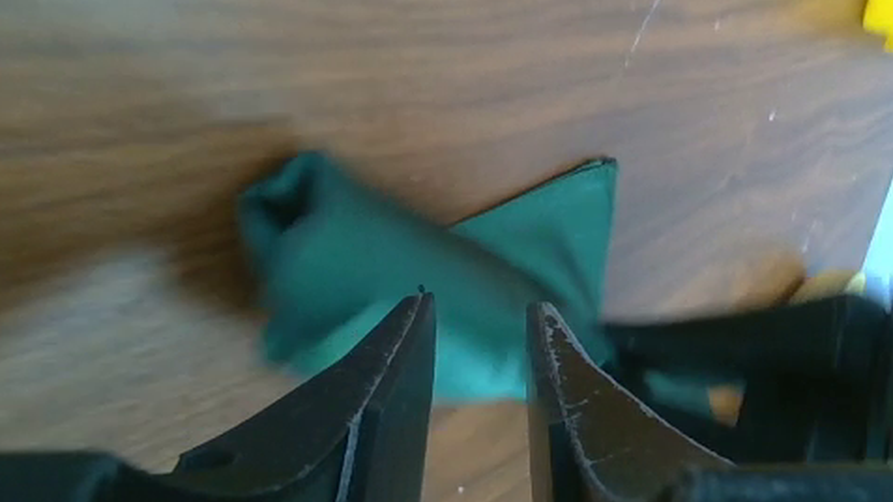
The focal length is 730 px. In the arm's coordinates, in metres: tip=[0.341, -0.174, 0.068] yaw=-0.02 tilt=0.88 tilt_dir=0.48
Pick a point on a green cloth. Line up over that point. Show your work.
Green cloth: pixel (339, 251)
Where the gripper would land: (362, 246)
Error right in the picture ≈ -0.006 m
Error up in the picture ≈ 0.001 m
Picture right, in the arm's axes = (cos(yaw), sin(yaw)) = (cos(-0.02), sin(-0.02)) = (1.000, -0.020)
Picture up, in the arm's axes = (-sin(yaw), cos(yaw)) = (0.020, 1.000)
Move = error right × picture right + error up × picture up = -0.006 × (1.000, -0.020) + 0.001 × (0.020, 1.000) = (-0.006, 0.001) m
Target = tip + move = (0.341, -0.174) + (-0.006, 0.001) = (0.335, -0.173) m
Distance to move = √((-0.006)² + 0.001²) = 0.006 m
Already lined up (within 0.02 m)? 0.006 < 0.02, so yes
